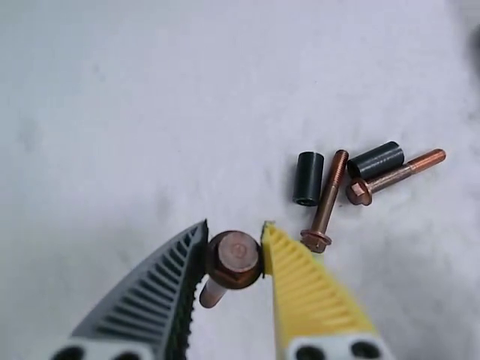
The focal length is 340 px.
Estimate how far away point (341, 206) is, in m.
0.23
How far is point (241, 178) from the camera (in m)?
0.24
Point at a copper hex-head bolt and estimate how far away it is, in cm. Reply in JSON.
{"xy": [361, 190], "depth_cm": 22.1}
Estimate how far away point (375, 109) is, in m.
0.26
